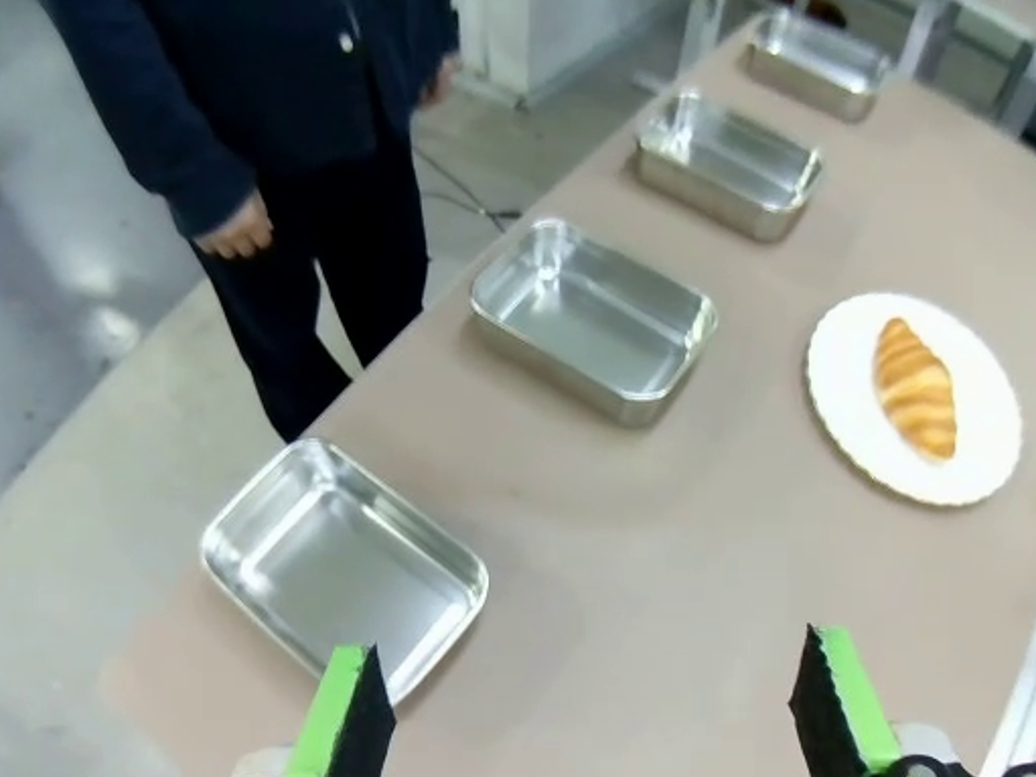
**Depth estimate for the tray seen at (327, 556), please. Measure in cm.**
51.9 centimeters

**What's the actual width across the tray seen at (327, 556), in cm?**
18.0 centimeters

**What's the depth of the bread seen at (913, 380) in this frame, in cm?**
57.9 centimeters

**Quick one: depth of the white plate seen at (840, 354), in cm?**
61.7 centimeters

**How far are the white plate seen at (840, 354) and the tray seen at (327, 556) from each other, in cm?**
46.9 centimeters

